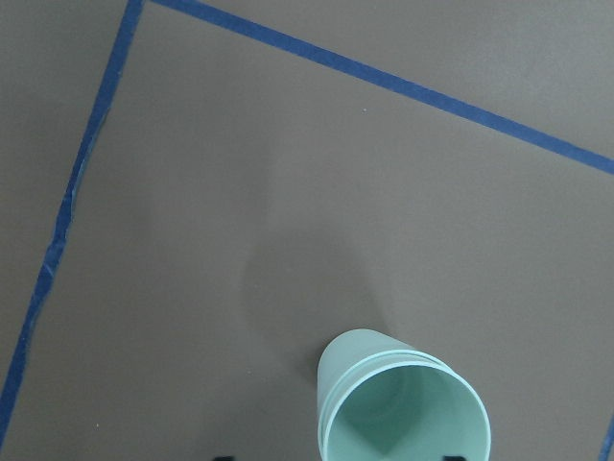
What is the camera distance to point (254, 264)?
0.285 metres

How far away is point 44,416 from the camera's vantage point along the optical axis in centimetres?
27.6

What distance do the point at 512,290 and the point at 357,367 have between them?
0.462 ft

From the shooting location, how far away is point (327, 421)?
8.18 inches

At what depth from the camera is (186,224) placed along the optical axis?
0.279 meters

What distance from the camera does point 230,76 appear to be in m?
0.278

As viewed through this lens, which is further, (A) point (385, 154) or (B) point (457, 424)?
(A) point (385, 154)

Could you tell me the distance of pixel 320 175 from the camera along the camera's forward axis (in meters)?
0.286

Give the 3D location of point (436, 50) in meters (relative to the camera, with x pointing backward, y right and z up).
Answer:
(-0.289, 0.084, 0.118)

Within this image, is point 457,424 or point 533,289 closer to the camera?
point 457,424

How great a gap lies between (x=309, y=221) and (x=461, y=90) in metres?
0.132

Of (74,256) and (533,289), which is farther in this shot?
(533,289)

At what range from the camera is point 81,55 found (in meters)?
0.268

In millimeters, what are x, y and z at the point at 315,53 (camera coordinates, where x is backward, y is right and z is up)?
(-282, 5, 113)

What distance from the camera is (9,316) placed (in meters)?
0.271

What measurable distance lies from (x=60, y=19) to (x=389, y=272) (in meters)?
0.255

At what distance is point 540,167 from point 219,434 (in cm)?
27.7

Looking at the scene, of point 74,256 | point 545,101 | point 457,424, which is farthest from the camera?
point 545,101

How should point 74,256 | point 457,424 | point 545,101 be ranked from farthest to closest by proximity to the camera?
1. point 545,101
2. point 74,256
3. point 457,424

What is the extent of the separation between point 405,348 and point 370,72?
17.2cm

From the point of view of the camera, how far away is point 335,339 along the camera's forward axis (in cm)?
28.9

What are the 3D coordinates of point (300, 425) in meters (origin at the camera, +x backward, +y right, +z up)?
(-0.293, -0.004, -0.127)

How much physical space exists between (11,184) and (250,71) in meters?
0.161
